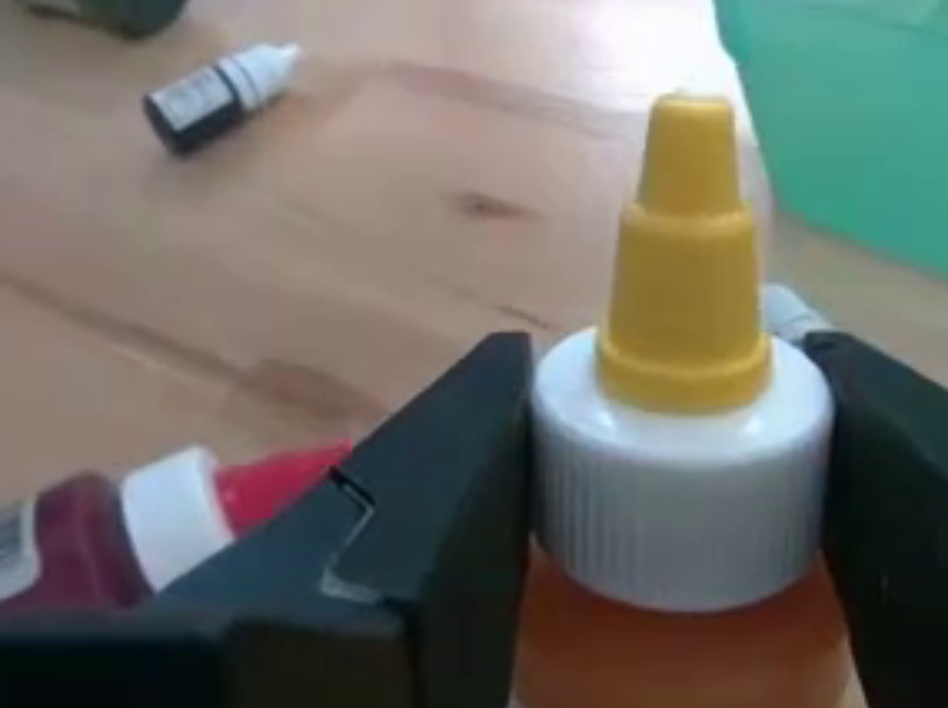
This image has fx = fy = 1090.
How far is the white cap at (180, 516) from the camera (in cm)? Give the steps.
Actual span ≈ 1.6 cm
Edges: (127, 534), (218, 504)
Span in pixels = √((218 - 127)² + (534 - 504)²) = 96 px
Distance = focal length × actual span / span in pixels = 1090 × 1.6 / 96 = 18.2 cm
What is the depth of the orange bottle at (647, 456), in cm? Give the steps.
Actual span ≈ 2.4 cm
Edges: (538, 447), (823, 472)
Span in pixels = √((823 - 538)² + (472 - 447)²) = 286 px
Distance = focal length × actual span / span in pixels = 1090 × 2.4 / 286 = 9.1 cm
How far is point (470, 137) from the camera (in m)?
0.307
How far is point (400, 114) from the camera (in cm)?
32.2
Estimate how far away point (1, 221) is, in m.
0.314
